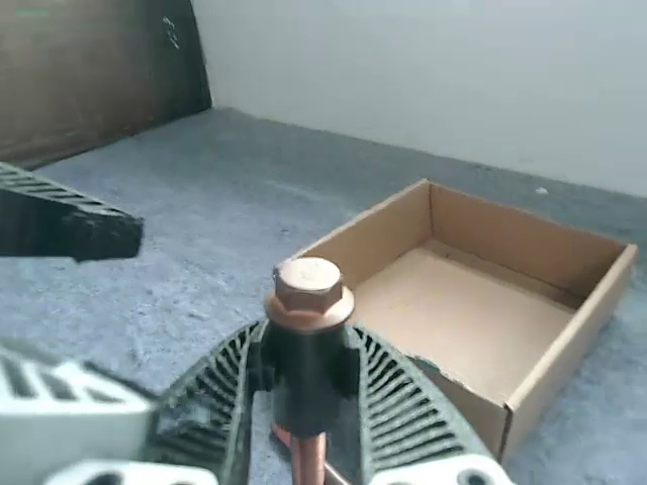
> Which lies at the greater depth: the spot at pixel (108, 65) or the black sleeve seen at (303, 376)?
spot at pixel (108, 65)
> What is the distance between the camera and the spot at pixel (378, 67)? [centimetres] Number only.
52.2
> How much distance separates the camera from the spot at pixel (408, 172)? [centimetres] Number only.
49.6
